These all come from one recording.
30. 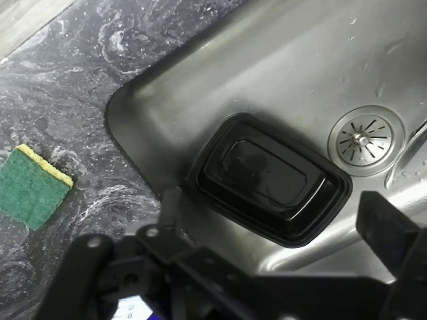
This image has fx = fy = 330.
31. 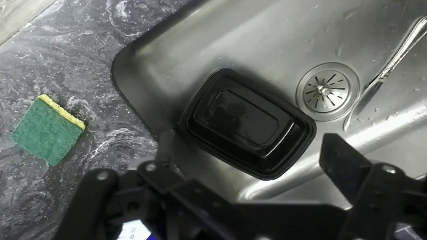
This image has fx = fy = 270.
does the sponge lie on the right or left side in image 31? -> left
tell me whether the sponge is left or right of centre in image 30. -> left
